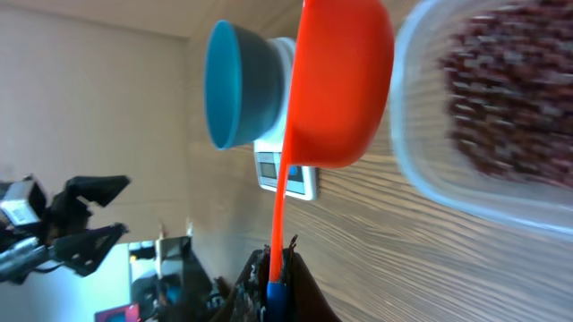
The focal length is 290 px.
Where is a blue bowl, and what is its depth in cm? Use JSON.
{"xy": [243, 80], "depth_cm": 31.4}
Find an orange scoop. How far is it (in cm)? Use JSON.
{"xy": [345, 40], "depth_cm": 9.2}
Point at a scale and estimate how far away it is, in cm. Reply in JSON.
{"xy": [301, 183], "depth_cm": 37.6}
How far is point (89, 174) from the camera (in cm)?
96.6
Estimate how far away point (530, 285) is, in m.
0.18
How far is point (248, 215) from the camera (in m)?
0.59
